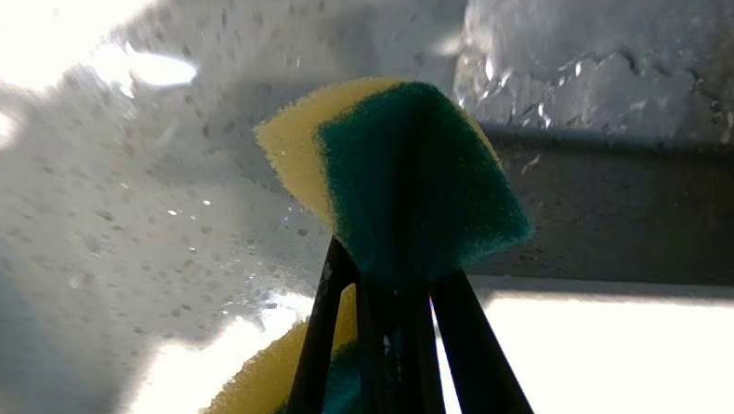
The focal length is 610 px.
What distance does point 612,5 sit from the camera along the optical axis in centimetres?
41.9

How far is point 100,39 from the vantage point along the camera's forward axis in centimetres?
17.8

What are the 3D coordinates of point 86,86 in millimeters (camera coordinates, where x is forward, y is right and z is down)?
(182, -85, -36)

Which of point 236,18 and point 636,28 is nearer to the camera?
point 236,18

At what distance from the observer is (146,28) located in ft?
0.59

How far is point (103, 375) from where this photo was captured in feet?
0.70

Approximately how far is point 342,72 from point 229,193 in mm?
53

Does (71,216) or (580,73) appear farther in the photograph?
(580,73)

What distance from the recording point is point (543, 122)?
422mm

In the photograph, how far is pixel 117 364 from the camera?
21.3 cm

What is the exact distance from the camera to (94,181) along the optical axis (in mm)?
192

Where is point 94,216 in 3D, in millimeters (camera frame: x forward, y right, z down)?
(195, -90, 3)

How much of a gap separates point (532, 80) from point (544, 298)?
229 millimetres

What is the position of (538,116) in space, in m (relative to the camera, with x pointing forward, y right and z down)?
(0.421, 0.114, -0.060)

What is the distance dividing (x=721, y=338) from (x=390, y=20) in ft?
0.59

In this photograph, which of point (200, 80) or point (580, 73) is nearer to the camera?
point (200, 80)

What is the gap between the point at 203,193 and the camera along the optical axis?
0.20 m

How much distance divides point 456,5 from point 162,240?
0.12m

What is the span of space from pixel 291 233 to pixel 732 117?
0.38 meters

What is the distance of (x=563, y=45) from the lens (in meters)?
0.42

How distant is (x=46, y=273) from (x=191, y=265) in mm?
49
